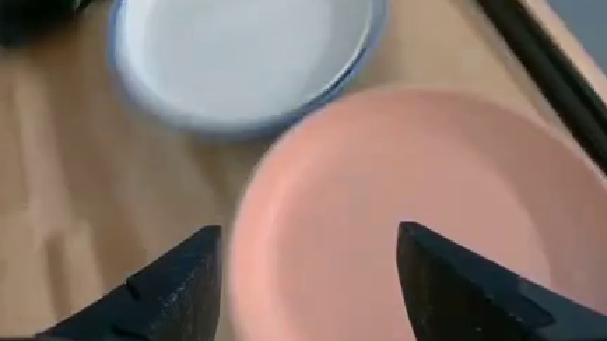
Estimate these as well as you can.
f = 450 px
Distance of the blue-rimmed plate located at (376, 25) from the lens (mm)? No need to be exact.
288
what depth is the pink plate located at (441, 165) at
(in mm) No need to be exact.
257
Could you tell me how far apart the blue-rimmed plate located at (376, 25) and the white plate located at (238, 20) really are (mm)? No need to be exact.
98
how far away is the point at (572, 296) from the camera in this shot
(in mm) No need to be exact.
227
